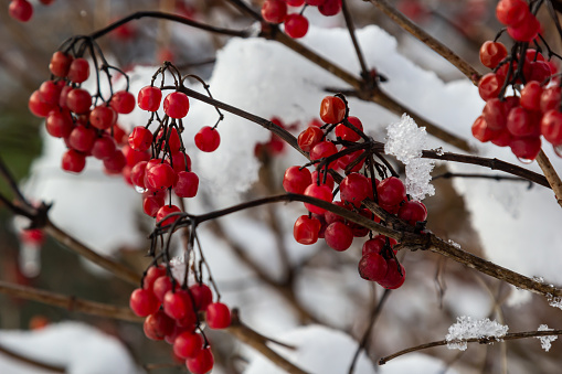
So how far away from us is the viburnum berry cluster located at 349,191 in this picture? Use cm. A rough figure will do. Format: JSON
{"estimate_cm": 25}

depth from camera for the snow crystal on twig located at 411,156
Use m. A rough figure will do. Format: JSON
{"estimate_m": 0.26}

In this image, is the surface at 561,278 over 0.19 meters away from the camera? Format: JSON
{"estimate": true}

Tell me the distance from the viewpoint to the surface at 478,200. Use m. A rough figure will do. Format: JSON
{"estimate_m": 0.38}

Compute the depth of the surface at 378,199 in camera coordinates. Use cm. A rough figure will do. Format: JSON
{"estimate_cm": 26}

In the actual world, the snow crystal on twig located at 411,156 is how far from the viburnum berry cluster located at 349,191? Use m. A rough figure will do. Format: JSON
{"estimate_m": 0.02}

